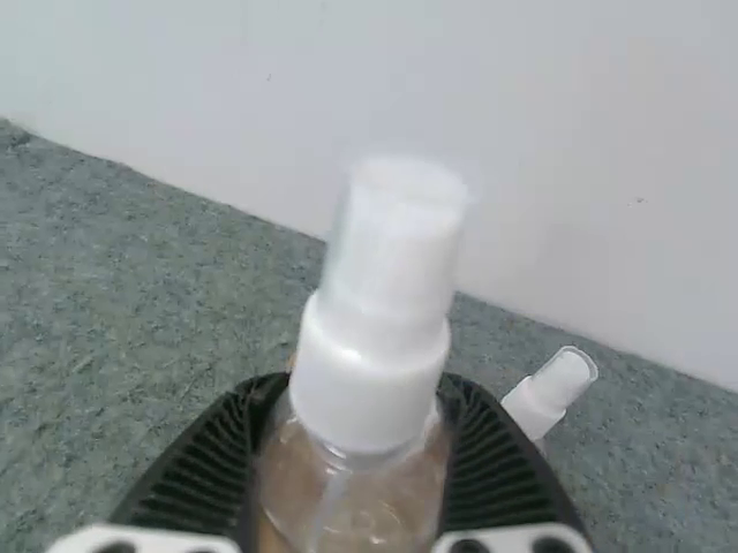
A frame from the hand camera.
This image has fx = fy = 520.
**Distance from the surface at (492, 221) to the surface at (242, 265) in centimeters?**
20.0

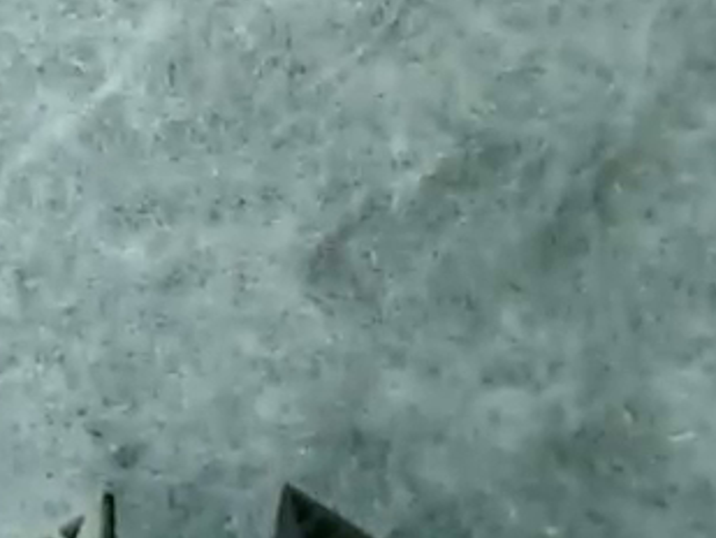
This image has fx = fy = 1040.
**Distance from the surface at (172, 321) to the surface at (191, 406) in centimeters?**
1.3

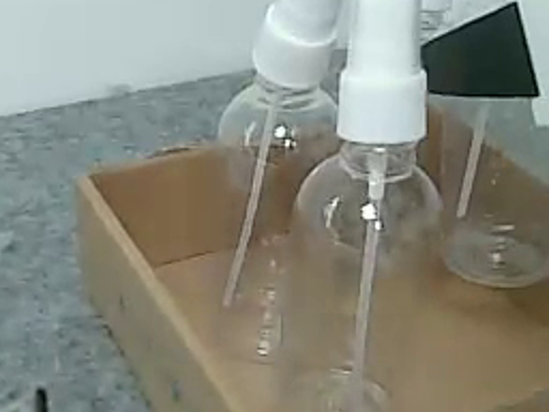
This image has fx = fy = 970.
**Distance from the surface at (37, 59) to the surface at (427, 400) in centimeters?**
28.5

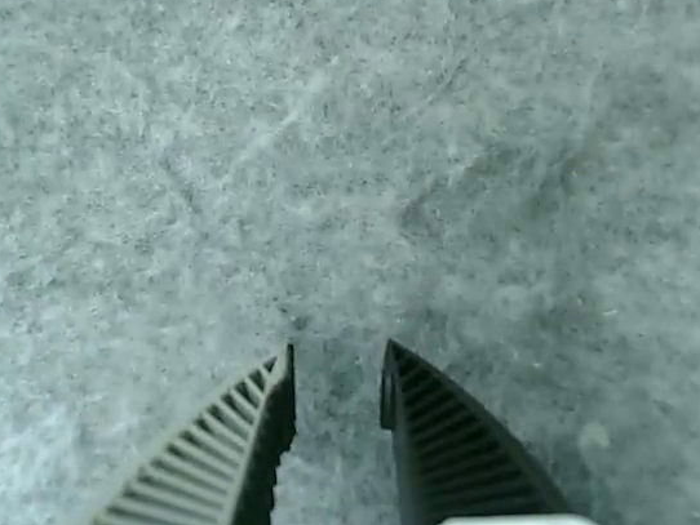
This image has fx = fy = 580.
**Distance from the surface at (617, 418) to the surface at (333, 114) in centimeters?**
10.8

